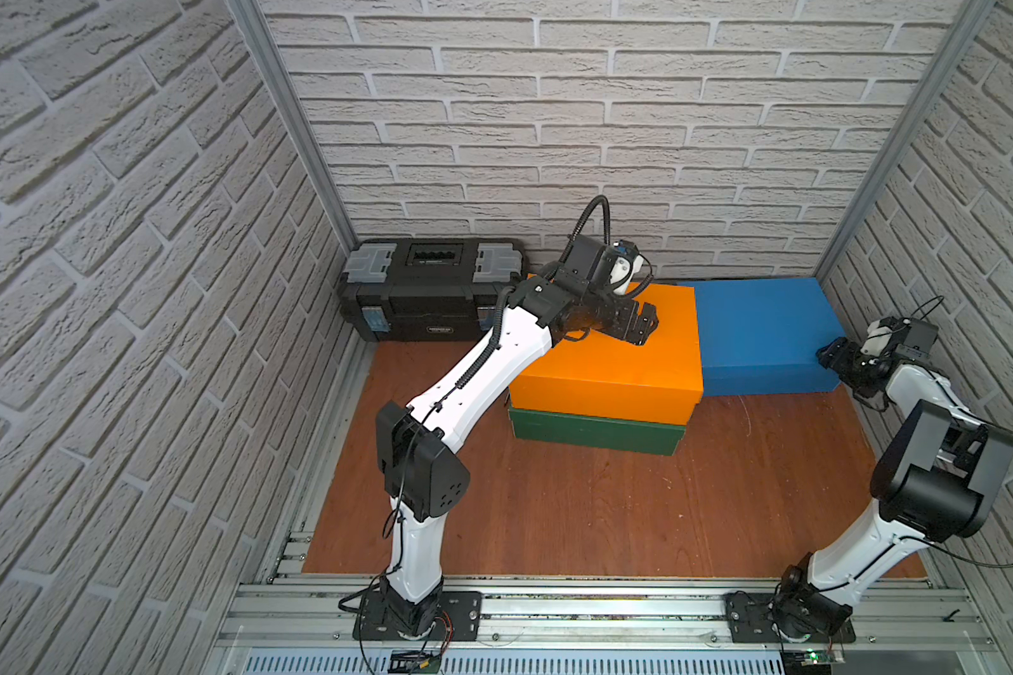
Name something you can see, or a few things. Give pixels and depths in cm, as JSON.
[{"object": "green shoebox", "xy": [535, 425], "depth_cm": 89.6}, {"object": "black plastic toolbox", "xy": [389, 289], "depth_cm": 99.0}]
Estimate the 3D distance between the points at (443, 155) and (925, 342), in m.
0.957
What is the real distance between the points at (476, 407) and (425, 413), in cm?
5.4
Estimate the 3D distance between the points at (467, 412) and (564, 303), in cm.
17.3
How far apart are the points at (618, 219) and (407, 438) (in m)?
0.762
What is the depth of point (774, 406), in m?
1.015
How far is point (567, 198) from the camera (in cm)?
105.8
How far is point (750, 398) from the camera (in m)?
1.032
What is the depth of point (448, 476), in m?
0.493
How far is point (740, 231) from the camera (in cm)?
112.8
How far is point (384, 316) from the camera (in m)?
1.018
